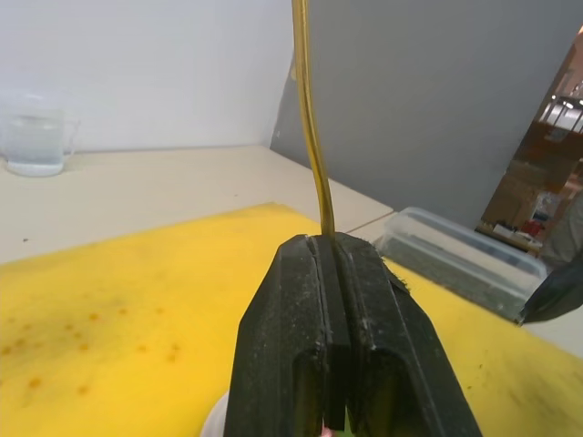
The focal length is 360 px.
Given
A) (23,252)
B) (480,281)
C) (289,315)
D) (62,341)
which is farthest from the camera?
(480,281)

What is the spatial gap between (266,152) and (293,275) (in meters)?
0.861

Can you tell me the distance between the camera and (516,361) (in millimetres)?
353

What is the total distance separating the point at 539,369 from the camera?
353 mm

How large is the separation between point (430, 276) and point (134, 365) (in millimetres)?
365

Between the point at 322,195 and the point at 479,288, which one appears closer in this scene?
the point at 322,195

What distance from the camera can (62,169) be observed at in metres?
0.488

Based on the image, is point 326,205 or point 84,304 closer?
point 326,205

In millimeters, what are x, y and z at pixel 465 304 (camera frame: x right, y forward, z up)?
(207, 435, -105)

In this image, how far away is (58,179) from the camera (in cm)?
46.9

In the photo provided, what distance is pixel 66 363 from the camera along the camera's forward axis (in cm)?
22.6

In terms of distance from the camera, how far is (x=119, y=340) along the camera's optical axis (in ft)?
0.830

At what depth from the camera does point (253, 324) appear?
64 mm

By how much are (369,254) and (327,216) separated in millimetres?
23

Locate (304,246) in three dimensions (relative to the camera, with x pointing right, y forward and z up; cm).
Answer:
(0.3, 8.0, -0.6)

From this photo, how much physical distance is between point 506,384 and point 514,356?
55mm

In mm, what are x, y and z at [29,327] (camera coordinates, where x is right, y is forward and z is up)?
(-179, 243, -75)

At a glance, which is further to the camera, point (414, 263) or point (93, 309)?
point (414, 263)

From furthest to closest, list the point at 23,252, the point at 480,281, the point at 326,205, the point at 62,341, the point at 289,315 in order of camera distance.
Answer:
the point at 480,281
the point at 23,252
the point at 62,341
the point at 326,205
the point at 289,315

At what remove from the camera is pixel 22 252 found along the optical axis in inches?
12.70

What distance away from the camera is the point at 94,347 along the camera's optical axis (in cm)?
24.2

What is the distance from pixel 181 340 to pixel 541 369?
1.127ft

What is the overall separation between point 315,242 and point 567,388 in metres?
0.390
